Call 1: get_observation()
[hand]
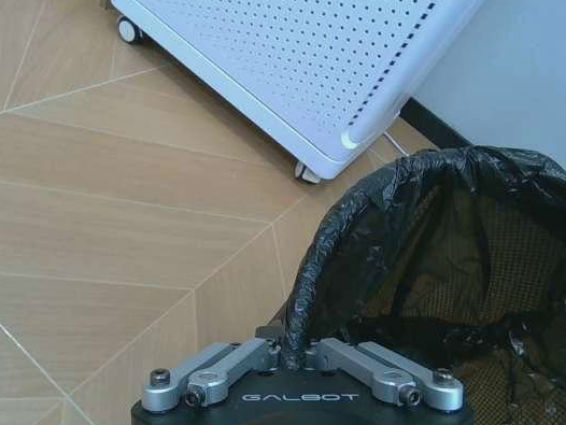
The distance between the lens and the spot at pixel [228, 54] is 0.734 metres.
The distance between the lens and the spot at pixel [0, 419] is 0.389 metres.
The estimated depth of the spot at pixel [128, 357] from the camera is 0.478 metres.
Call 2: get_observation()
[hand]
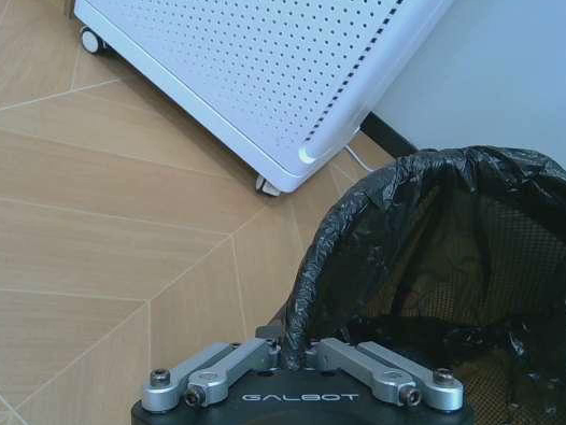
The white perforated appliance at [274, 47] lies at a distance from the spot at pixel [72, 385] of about 0.534 metres.
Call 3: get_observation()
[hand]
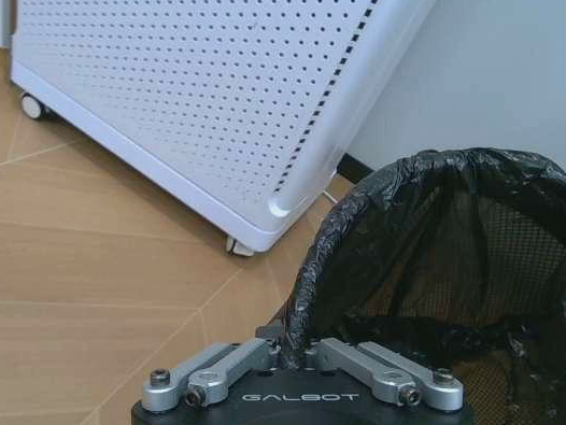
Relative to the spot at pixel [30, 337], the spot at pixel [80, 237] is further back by 0.144 metres.
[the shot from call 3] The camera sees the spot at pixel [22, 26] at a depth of 0.678 metres.
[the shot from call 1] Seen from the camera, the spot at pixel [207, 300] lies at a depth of 0.571 metres.
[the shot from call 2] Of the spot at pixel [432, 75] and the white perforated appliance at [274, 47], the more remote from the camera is the spot at pixel [432, 75].
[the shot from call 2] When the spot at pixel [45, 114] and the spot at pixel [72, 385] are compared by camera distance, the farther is the spot at pixel [45, 114].
